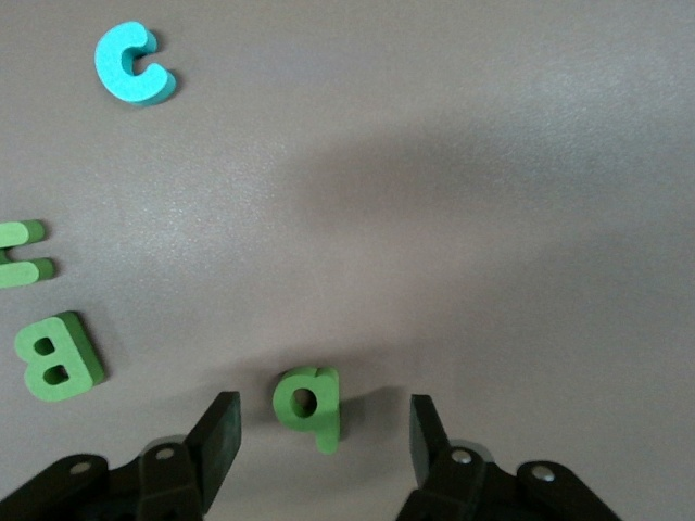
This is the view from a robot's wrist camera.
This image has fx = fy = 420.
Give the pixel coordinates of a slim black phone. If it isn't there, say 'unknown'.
unknown

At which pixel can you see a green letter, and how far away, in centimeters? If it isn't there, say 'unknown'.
column 306, row 403, 16.7 centimeters

